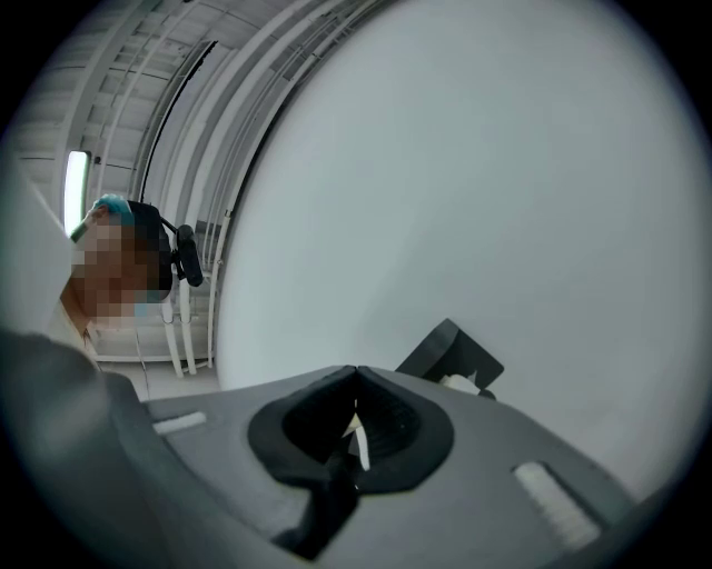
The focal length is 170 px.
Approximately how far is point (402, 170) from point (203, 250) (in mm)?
1684

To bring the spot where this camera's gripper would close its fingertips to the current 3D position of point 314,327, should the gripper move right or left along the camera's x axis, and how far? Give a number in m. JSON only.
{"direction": "left", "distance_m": 0.098}

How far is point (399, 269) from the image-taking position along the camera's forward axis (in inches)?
10.48

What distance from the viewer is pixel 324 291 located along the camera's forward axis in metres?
0.38

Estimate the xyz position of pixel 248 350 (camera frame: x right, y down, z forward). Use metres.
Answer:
(-0.544, 0.333, 0.722)

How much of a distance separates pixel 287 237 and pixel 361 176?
0.32 metres

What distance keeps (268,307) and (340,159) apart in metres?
0.54

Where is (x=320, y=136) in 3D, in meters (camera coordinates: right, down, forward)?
(-0.131, -0.532, 0.480)

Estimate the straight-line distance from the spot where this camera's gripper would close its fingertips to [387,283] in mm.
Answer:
189

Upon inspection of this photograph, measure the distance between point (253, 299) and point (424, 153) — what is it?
0.81m

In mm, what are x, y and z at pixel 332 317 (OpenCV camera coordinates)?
(-55, 72, 359)

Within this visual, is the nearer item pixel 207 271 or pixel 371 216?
pixel 371 216

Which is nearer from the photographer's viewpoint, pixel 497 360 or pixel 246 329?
pixel 497 360

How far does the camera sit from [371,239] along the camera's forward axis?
30.8cm

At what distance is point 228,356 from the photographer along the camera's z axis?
106.6cm

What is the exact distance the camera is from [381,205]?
0.982ft

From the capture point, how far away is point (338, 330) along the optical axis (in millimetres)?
342

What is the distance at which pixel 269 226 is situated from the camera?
645 millimetres

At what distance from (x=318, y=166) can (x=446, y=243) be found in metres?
0.46

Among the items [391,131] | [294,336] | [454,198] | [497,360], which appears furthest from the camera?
[294,336]

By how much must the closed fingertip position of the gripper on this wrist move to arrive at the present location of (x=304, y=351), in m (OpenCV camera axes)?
(-0.134, 0.127, 0.310)

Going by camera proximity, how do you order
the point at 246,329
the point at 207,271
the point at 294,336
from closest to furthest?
1. the point at 294,336
2. the point at 246,329
3. the point at 207,271

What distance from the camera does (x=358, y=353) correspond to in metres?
0.30

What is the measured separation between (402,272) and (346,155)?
357mm

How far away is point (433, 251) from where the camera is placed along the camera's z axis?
0.23 m

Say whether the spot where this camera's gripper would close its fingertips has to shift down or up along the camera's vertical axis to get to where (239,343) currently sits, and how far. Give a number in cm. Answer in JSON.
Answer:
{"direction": "down", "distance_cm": 29.6}
